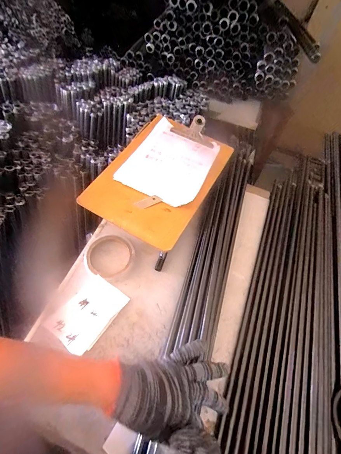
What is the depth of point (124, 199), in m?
0.47
